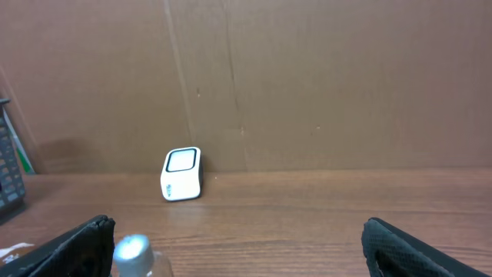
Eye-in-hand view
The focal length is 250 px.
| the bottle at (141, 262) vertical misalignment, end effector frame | 11.8 centimeters down |
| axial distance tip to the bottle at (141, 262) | 7.9 centimeters |
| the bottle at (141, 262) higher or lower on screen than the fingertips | lower |
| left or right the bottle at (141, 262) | left |
